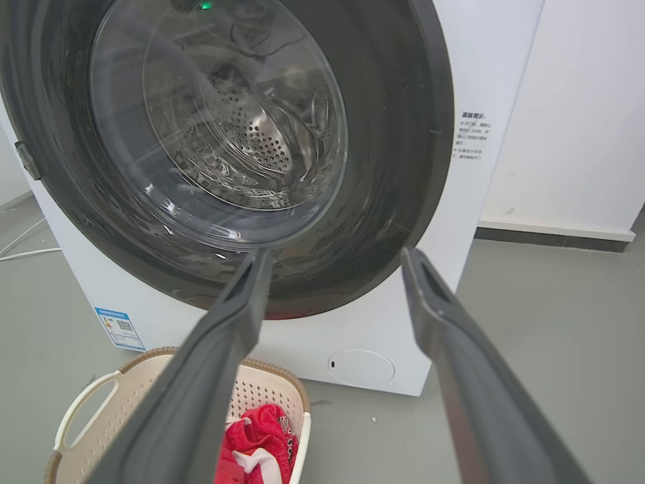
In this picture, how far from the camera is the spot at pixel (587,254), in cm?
Around 97.0 centimetres.
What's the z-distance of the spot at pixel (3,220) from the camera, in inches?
I'd say 45.0 inches.
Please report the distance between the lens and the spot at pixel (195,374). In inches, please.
I'd estimate 2.9 inches.
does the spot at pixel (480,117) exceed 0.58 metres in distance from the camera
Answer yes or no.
No.
